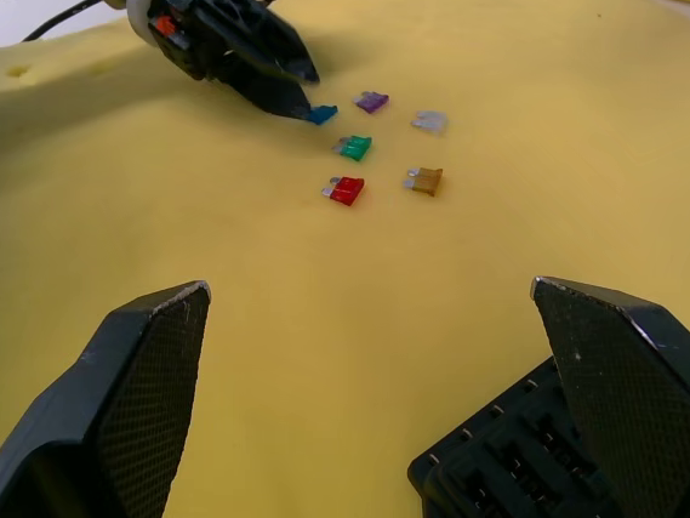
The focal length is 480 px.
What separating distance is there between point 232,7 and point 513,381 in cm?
23.0

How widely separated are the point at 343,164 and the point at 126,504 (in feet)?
0.74

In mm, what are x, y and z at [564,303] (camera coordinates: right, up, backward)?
(43, -9, -94)

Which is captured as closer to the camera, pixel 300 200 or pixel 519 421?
pixel 519 421

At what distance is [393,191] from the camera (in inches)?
10.06

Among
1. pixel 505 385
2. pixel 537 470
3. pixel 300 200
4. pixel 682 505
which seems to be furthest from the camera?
pixel 300 200

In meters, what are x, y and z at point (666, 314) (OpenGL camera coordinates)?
(0.050, -0.009, -0.075)

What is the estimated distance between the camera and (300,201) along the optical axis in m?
0.25

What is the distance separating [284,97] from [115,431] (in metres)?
0.26

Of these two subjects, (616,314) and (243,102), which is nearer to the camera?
(616,314)

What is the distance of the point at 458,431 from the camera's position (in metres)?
0.16

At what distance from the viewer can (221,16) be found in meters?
0.25

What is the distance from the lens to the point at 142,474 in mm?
66

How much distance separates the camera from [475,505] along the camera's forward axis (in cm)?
13.9

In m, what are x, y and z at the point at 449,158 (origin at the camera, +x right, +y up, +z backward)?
(0.059, 0.057, -0.273)

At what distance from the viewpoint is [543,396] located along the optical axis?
16.0 cm

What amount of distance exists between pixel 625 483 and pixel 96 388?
0.08 m

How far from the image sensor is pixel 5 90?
0.32 metres

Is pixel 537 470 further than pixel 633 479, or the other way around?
pixel 537 470

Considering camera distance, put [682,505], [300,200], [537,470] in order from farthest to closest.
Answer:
[300,200] → [537,470] → [682,505]

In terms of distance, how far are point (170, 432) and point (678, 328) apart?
0.266ft

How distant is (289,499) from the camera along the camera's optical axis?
0.16m

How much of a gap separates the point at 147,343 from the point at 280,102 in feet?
0.82
